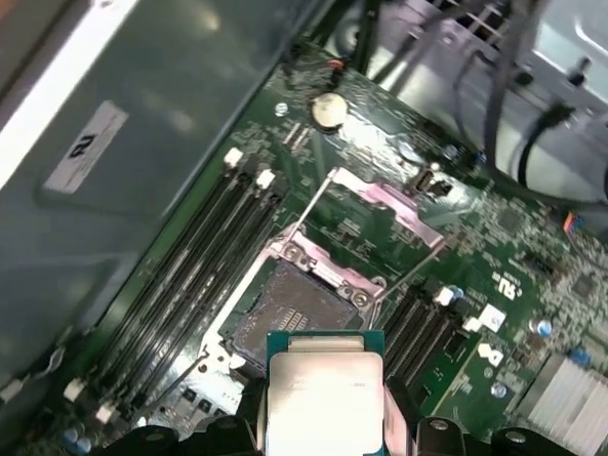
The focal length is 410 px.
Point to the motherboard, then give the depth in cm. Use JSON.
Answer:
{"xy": [509, 289], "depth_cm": 23.7}

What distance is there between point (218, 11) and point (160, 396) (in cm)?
19.7

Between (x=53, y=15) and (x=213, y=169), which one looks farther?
(x=213, y=169)

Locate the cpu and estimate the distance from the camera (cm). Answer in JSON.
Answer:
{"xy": [324, 405], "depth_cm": 15.0}

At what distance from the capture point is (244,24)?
0.167m

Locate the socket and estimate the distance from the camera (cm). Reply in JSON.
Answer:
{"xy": [294, 313], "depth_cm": 22.8}

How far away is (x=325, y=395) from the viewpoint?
150 mm

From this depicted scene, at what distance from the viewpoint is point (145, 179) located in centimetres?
17.2

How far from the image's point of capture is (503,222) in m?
0.238

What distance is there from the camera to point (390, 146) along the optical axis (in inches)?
9.34

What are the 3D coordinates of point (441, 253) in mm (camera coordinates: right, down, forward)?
(80, 15, 236)

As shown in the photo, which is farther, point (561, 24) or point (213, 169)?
point (213, 169)

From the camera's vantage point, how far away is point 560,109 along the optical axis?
25.0 centimetres

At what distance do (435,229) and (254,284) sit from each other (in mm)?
109

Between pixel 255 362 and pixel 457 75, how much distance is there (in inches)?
8.37

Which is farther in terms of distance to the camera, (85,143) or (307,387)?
(307,387)

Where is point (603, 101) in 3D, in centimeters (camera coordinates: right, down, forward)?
(11.8, -5.0, 15.9)

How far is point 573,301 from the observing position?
0.781 ft

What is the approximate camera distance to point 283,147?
0.769 feet

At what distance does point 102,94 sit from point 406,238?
0.574 feet
